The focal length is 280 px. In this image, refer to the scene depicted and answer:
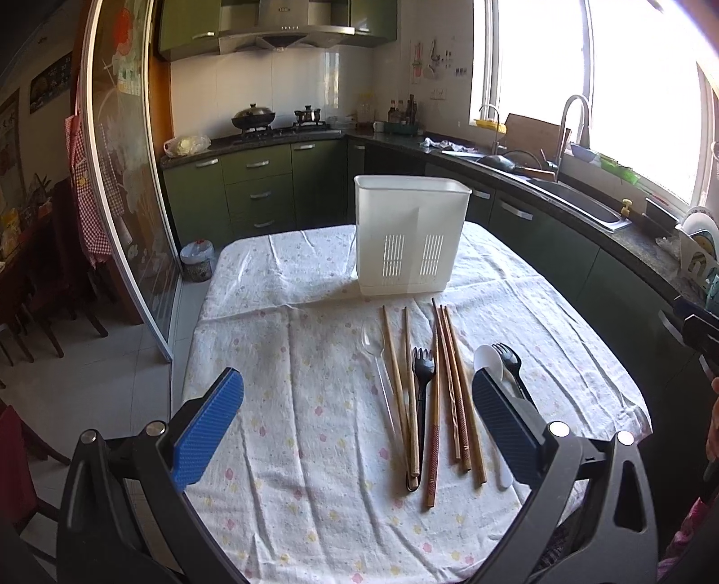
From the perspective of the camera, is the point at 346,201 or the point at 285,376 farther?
the point at 346,201

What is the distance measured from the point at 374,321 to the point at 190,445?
0.295 metres

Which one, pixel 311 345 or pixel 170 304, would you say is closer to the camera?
pixel 311 345

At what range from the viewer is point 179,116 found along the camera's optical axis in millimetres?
1493

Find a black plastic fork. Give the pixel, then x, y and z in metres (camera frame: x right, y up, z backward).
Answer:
[423, 387], at (0.068, -0.095, -0.269)

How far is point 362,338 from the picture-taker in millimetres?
329

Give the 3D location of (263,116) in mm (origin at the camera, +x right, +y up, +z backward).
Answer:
(-647, 1225, -1540)

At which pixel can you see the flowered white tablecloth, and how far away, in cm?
(292, 404), 25.5 cm

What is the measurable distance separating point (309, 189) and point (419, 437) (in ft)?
6.179

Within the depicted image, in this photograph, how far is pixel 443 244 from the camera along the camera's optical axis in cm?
35.1

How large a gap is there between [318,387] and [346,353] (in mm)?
54

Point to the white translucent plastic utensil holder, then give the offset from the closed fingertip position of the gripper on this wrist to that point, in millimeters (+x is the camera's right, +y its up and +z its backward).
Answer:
(411, 236), offset (69, 108, -208)

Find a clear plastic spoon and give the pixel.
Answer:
[376, 352]

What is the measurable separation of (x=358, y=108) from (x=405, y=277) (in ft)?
7.638

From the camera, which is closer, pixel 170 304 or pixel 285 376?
pixel 285 376

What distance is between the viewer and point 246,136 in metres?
1.626

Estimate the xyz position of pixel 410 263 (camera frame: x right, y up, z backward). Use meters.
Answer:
(0.071, 0.042, -0.364)

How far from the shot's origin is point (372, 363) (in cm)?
30.1

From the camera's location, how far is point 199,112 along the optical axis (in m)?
1.554

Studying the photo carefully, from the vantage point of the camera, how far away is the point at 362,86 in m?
1.969

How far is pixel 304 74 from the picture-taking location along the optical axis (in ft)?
5.650
